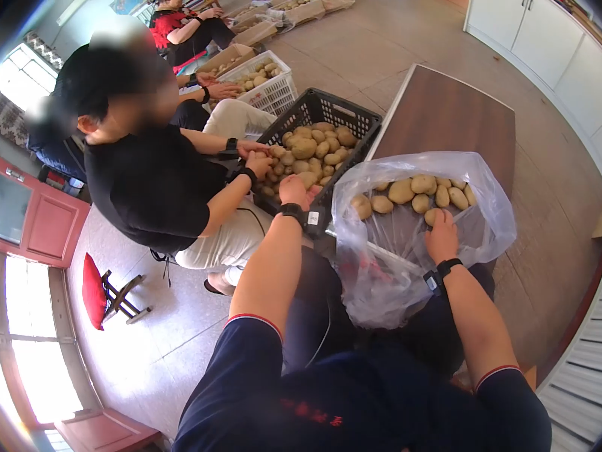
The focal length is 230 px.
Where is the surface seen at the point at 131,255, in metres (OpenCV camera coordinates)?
(-1.218, 0.204, 1.314)

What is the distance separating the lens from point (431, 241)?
53.3 cm

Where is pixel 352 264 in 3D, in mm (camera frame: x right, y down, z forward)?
(135, 102, 589)

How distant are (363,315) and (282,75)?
3.718ft

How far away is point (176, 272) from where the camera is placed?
119.6cm

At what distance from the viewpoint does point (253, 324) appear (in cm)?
29.4

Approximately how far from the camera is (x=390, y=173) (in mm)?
592

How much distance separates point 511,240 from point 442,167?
0.276 metres

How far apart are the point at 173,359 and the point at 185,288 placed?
43.9 centimetres

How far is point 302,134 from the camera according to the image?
908 mm

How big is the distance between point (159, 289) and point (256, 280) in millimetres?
1195

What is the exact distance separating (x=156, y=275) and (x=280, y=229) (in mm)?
1177

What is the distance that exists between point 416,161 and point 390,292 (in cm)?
34.5

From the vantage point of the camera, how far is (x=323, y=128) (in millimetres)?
942

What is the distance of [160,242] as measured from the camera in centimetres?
57.4

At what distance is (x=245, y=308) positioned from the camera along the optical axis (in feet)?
1.076

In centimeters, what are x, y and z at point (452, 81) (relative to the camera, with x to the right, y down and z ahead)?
(72.4, -71.5, 78.7)

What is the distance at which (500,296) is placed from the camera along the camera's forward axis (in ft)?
2.553
